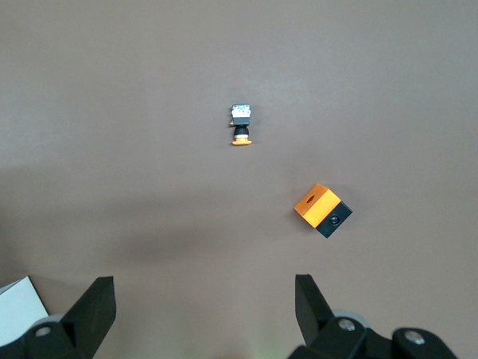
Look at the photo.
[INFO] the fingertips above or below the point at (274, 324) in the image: above
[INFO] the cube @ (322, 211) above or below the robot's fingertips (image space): above
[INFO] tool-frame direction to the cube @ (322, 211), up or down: down
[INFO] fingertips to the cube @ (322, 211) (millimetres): 448
